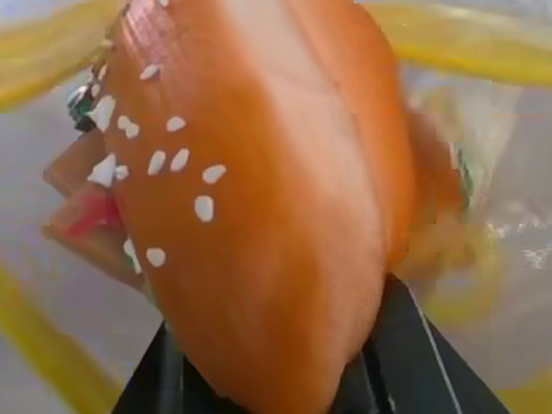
- At which pixel can you see the orange snack, and how far away, in centimetres?
- 259,247, 6.0 centimetres
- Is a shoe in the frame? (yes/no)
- no
- Tell me the distance from the viewpoint to point 345,197.
- roughly 6.4 centimetres
- Give an estimate of the distance between point 216,309 and point 138,204.
- roughly 1.3 centimetres
